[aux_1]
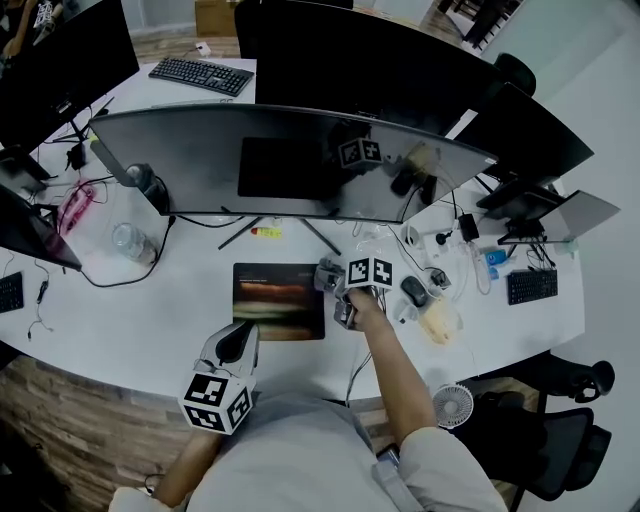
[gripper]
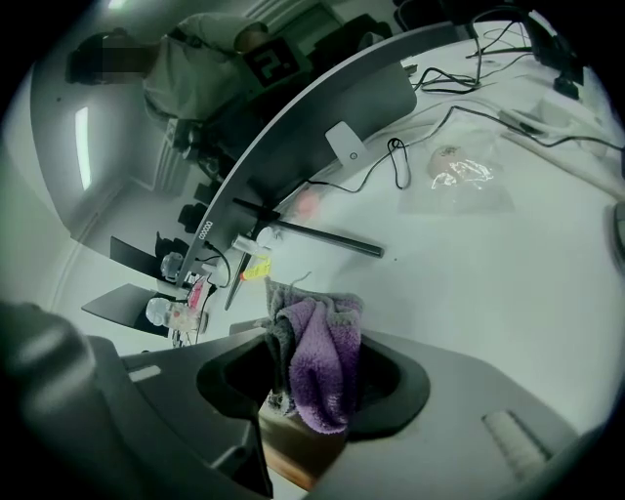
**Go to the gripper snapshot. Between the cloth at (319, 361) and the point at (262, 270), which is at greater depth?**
It would be the point at (262, 270).

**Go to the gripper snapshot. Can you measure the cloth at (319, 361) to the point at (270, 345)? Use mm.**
Roughly 33 mm in a straight line.

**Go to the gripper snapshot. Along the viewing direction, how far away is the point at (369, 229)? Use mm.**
Close to 137 mm.

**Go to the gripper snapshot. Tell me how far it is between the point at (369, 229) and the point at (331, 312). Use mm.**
Somewhere around 88 mm.

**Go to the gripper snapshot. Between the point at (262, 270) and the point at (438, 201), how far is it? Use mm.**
~247 mm

